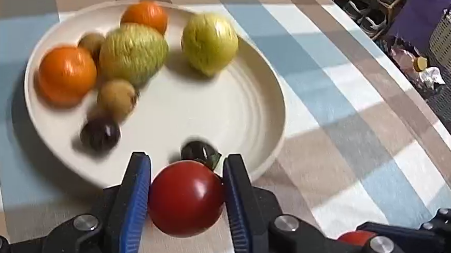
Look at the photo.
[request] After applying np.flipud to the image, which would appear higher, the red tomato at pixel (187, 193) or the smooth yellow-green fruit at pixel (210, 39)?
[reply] The red tomato.
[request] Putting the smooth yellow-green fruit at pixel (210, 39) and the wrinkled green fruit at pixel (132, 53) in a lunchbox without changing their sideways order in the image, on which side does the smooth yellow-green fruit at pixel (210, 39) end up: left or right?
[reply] Right.
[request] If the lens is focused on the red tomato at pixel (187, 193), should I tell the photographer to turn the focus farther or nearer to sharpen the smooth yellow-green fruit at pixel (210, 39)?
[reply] Farther.
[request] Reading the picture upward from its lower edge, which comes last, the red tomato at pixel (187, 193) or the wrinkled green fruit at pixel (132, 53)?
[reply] The wrinkled green fruit.
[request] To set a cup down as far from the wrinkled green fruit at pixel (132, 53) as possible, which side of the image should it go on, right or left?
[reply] Right.
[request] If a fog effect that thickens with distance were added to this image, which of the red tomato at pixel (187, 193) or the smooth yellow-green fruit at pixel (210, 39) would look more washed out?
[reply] The smooth yellow-green fruit.
